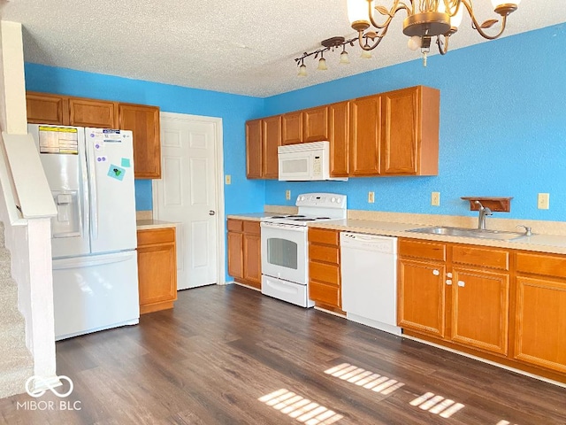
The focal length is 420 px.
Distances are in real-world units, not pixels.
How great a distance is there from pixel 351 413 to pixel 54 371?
6.26 feet

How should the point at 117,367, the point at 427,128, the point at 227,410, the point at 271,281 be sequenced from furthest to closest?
the point at 271,281 > the point at 427,128 > the point at 117,367 > the point at 227,410

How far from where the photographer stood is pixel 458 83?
3.60m

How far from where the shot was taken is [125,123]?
4148mm

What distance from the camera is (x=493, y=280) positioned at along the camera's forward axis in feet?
9.34

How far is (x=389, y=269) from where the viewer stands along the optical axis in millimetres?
3475

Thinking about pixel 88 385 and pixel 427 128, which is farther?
pixel 427 128

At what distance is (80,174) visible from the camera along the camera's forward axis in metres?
3.44

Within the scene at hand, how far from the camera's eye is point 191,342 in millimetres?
3400

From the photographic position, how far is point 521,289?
2.71 meters

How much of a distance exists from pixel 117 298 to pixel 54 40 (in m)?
2.18

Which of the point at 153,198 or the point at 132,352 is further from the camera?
the point at 153,198

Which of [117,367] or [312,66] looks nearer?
[117,367]

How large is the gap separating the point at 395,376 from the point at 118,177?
272 centimetres

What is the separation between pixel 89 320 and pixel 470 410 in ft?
9.67

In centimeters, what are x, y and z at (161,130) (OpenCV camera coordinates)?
(-139, -94, 482)

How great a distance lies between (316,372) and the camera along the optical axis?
9.32ft

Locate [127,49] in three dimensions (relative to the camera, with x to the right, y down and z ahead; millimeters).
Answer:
(-1306, -1373, 3545)

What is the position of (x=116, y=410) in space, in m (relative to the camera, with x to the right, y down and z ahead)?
(-0.95, 1.12, 2.39)

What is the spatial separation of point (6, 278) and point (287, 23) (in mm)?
2774

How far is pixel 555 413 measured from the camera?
7.61 ft

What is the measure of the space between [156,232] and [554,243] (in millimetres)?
3295

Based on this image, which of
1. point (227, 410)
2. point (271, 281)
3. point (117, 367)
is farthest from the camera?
point (271, 281)
